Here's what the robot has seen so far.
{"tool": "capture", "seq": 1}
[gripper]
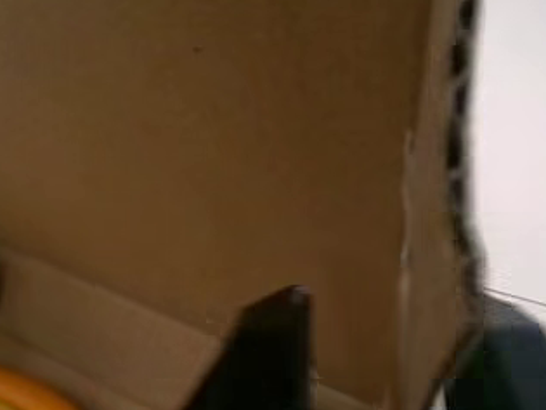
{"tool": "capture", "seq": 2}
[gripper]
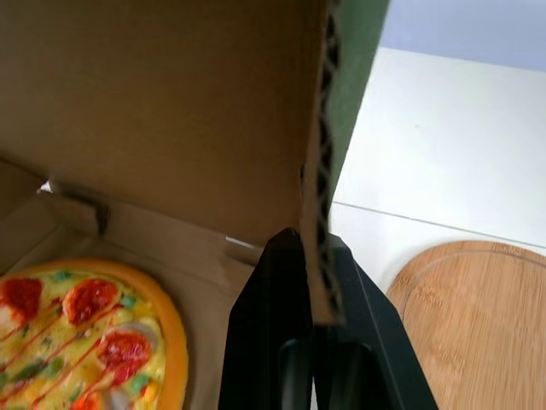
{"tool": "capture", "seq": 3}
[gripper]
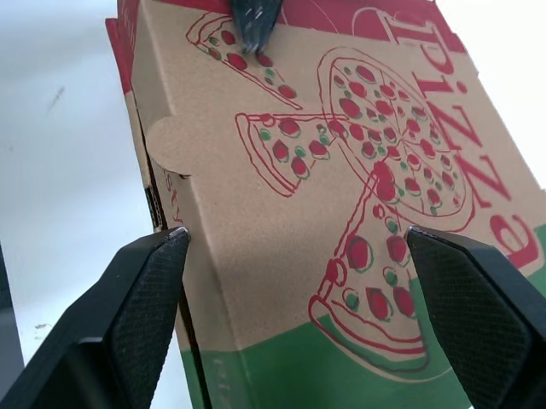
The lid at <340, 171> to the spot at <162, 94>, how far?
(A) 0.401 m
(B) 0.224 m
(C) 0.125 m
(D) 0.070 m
(D)
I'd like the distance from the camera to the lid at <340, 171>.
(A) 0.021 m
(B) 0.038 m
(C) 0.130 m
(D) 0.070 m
(C)
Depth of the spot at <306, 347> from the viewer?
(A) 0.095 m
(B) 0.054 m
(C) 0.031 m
(A)
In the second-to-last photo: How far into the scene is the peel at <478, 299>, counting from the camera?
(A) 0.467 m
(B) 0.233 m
(B)
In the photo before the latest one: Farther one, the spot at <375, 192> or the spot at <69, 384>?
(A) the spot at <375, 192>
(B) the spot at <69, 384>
(A)
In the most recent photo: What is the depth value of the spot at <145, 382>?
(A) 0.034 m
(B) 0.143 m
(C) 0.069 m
(C)
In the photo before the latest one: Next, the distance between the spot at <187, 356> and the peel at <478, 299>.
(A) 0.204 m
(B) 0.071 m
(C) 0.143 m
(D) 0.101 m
(A)
